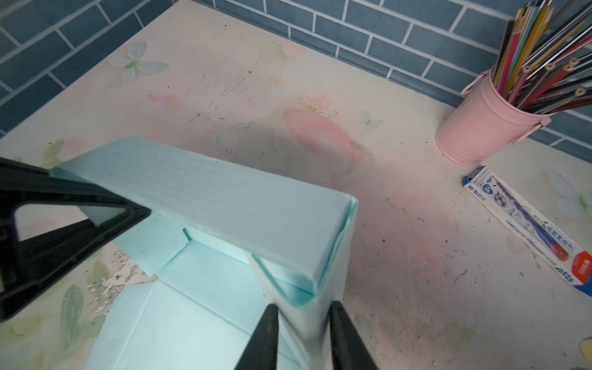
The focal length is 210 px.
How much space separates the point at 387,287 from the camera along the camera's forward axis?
11.18 inches

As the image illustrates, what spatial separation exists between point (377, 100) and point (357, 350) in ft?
1.415

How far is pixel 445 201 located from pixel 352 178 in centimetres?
15.3

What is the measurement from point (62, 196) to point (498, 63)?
432mm

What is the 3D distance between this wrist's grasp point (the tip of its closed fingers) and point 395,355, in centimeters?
24.0

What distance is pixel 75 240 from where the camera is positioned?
0.399 feet

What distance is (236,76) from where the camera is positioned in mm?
421

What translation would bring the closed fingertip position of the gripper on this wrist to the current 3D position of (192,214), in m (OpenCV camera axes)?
(-0.042, -0.043, -0.012)

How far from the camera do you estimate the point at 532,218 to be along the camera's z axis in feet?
1.045

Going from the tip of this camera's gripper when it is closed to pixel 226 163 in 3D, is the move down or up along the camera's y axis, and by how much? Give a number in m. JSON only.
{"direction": "up", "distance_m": 0.064}

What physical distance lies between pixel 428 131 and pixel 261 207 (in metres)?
0.415

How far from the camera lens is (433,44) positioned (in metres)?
0.381

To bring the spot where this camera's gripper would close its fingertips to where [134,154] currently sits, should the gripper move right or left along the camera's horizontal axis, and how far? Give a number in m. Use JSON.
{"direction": "left", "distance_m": 0.092}

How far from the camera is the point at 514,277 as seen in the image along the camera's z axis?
0.977ft

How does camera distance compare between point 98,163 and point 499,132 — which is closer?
point 98,163

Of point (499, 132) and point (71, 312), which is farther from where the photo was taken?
point (499, 132)

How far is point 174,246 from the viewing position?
19.1 cm

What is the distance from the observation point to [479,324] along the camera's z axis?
0.273 meters

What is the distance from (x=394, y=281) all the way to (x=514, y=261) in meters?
0.187

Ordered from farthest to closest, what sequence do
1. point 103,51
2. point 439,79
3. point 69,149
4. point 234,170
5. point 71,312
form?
point 103,51
point 439,79
point 69,149
point 71,312
point 234,170

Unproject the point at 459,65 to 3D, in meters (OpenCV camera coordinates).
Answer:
(0.294, -0.223, 0.386)

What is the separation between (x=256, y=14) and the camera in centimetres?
50.1

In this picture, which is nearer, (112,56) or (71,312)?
(71,312)

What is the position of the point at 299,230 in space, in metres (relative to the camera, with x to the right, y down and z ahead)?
(0.000, 0.012, 0.075)

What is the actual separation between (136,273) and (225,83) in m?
0.340

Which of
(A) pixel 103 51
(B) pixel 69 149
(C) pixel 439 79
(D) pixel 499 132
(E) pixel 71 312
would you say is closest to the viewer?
(E) pixel 71 312

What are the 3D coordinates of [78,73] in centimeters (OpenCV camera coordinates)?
(-46.7, -23.6, 43.8)
